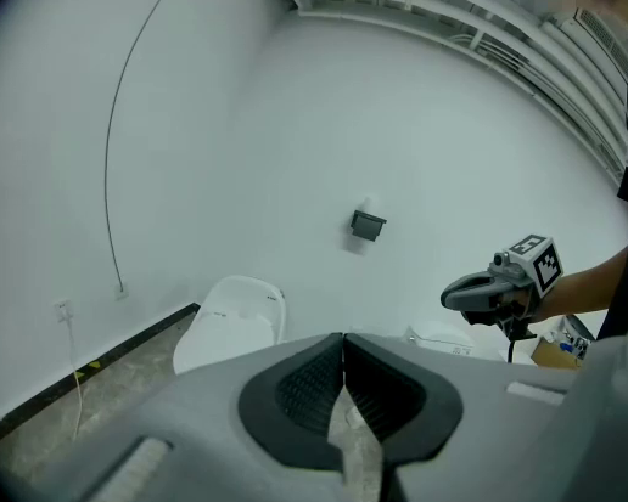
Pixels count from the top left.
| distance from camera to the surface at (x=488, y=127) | 711 millimeters |
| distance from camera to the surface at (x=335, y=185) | 1033 millimeters |
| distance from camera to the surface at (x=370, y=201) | 1009 millimeters |
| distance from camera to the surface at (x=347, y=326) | 1196 millimeters |
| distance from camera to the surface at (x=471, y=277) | 245 millimeters |
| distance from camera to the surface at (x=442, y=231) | 946 millimeters |
